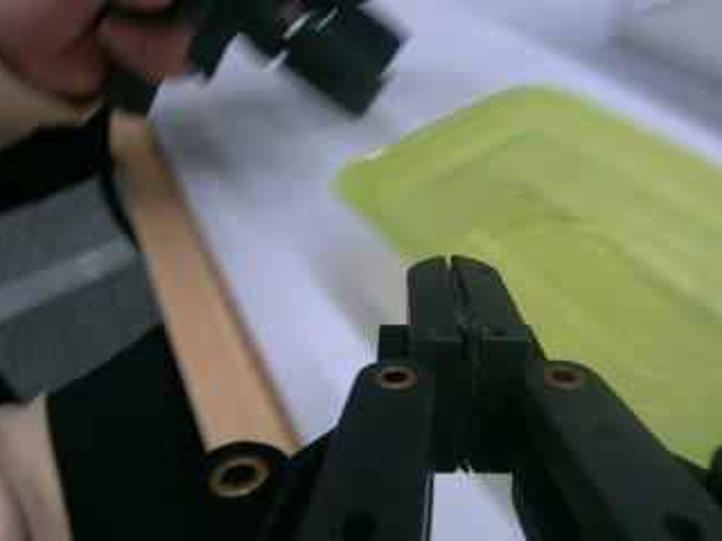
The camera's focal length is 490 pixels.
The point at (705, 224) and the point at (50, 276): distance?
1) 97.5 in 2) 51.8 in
2

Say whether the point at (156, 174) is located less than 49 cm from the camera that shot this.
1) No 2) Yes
2

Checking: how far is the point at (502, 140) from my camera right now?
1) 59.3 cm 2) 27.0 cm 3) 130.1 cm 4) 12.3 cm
2

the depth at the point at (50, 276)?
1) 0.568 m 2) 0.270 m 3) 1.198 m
3

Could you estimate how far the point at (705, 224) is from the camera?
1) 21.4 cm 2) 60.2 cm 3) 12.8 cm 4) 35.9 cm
1

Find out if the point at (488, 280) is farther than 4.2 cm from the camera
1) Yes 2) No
1

